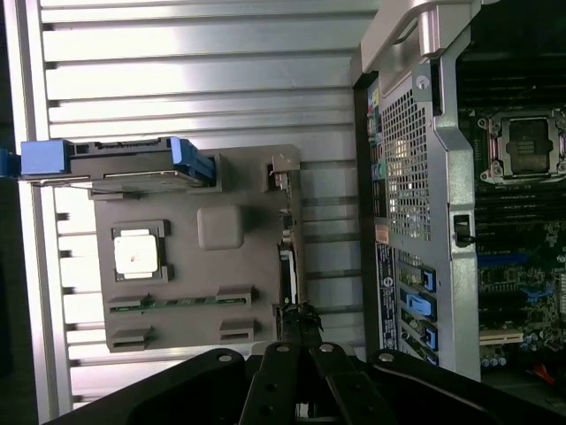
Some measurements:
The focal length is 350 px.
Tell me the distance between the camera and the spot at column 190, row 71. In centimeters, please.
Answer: Its depth is about 36.9 centimeters.
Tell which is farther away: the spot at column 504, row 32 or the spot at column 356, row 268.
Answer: The spot at column 356, row 268 lies farther out.
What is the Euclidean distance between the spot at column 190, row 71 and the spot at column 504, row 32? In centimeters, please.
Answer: ~29.8 centimeters
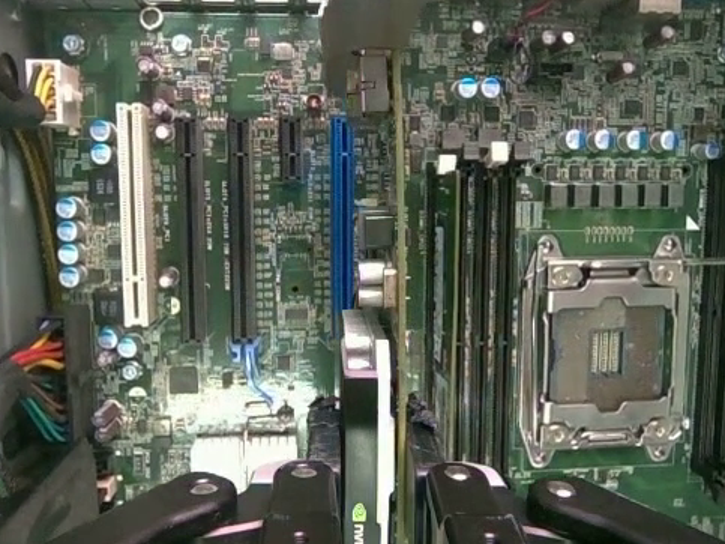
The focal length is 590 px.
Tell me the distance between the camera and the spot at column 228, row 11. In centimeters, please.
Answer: Its depth is about 22.8 centimeters.
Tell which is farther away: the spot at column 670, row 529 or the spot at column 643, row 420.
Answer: The spot at column 643, row 420 lies farther out.
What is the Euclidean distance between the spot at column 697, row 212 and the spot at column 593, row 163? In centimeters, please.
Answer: ~5.3 centimeters
